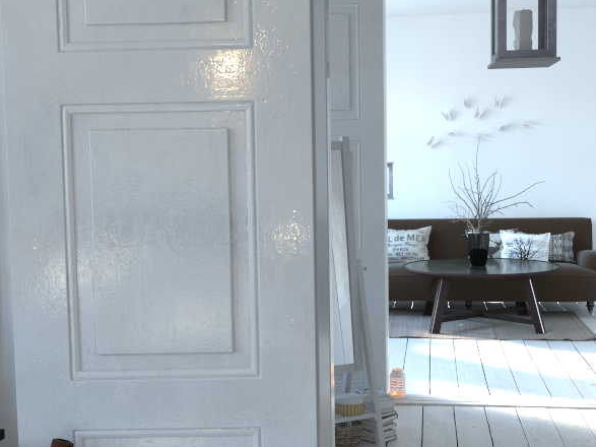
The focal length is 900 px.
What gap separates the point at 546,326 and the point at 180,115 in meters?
6.07

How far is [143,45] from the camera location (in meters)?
1.94

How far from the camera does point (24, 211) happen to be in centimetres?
195

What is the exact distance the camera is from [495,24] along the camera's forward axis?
336cm

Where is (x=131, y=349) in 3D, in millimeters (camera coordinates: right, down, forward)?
(-368, 279, 1974)

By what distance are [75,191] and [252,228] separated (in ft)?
1.30

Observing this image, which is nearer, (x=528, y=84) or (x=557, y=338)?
(x=557, y=338)

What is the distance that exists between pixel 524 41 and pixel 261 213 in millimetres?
1696

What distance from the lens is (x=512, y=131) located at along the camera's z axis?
346 inches

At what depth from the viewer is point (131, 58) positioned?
194 centimetres

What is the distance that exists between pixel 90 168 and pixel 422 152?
283 inches

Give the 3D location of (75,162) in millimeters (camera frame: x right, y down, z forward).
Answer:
(-485, -134, 1956)

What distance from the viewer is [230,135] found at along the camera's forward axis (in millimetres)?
1957

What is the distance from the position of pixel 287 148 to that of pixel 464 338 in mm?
5316

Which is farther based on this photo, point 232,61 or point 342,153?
point 342,153

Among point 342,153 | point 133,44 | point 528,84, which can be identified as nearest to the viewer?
point 133,44

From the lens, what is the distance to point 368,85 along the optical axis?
491 centimetres

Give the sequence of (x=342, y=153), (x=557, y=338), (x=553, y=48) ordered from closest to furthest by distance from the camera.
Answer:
(x=553, y=48), (x=342, y=153), (x=557, y=338)

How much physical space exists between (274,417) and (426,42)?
7321 mm

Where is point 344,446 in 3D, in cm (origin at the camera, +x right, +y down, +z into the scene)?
(22, 105, 421)

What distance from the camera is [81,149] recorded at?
196 centimetres

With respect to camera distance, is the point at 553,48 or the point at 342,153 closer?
the point at 553,48

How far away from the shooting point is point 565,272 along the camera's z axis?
25.8ft
